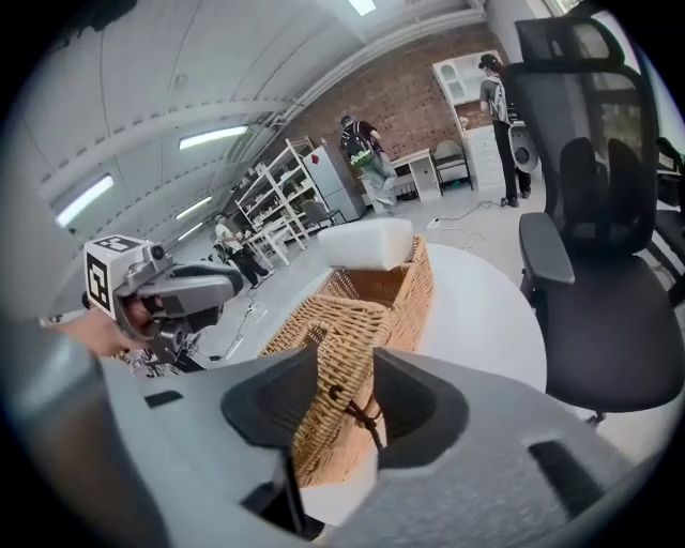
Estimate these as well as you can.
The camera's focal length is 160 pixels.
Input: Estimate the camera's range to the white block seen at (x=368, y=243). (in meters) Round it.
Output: 0.17m
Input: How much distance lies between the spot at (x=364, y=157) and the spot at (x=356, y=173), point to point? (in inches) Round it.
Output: 54in
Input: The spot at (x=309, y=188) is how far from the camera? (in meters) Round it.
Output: 3.42m
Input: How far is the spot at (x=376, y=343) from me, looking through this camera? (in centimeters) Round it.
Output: 12cm
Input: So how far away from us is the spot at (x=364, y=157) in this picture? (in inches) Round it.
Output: 73in
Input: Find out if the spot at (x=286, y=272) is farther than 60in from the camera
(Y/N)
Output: Y
